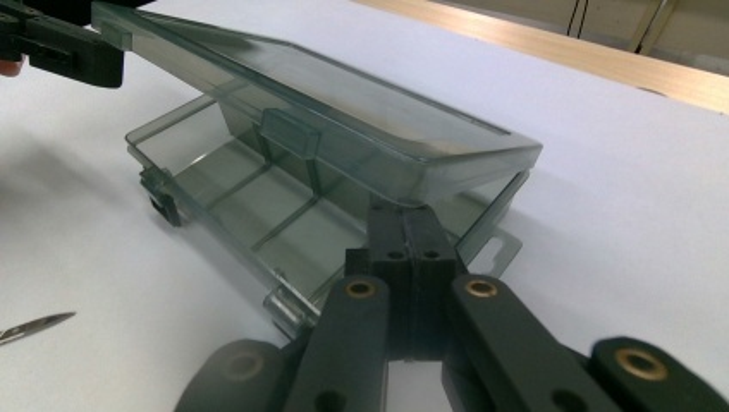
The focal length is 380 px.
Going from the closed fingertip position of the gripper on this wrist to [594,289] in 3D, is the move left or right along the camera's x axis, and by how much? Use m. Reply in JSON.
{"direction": "right", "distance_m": 0.106}

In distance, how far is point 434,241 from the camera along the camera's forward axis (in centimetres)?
8.2

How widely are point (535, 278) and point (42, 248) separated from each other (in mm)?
283

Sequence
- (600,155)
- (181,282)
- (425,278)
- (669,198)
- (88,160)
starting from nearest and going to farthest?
(425,278)
(181,282)
(669,198)
(600,155)
(88,160)

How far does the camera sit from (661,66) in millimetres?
353

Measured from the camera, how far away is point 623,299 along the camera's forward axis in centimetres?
18.1

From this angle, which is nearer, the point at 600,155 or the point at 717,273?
the point at 717,273

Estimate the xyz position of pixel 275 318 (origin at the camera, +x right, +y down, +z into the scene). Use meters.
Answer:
(-0.037, 0.048, 0.159)

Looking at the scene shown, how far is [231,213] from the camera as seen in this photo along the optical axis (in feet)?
0.754

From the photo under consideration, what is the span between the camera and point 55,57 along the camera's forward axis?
186 mm

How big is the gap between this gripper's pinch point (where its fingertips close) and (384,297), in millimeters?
47

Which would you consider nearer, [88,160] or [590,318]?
[590,318]

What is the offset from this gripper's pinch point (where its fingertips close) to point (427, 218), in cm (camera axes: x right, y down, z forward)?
(0.7, -0.3, -2.0)

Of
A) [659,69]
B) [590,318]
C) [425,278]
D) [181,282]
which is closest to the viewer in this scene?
[425,278]

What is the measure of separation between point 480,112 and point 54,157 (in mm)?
324

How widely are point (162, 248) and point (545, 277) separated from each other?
0.699ft

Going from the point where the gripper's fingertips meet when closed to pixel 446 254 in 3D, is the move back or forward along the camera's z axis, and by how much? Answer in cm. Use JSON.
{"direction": "back", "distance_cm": 3.6}

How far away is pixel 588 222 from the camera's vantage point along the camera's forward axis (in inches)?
8.37

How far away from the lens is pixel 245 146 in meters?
0.270

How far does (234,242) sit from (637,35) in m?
1.496

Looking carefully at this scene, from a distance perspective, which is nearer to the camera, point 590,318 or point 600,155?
point 590,318

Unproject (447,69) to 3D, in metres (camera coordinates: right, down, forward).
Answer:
(0.074, -0.120, 0.328)

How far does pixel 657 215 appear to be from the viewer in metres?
0.213

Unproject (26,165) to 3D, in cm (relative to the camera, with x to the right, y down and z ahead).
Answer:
(-24.9, -2.9, 27.4)

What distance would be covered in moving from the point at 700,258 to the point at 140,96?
41.6 centimetres

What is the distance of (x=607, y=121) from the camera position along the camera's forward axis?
10.66 inches

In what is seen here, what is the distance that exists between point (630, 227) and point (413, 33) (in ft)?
0.882
